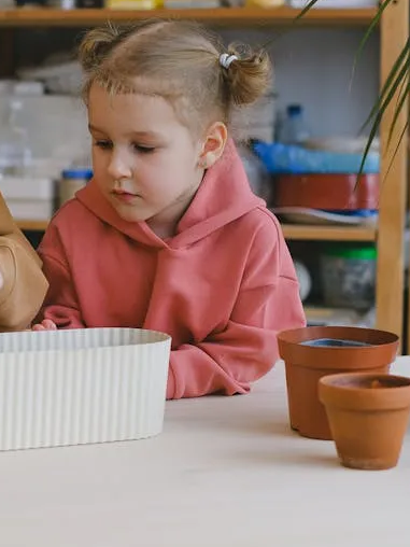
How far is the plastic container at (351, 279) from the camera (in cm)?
284.8
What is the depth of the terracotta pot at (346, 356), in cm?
106.5
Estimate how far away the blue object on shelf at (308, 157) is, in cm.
276.4
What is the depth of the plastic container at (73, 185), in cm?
279.9
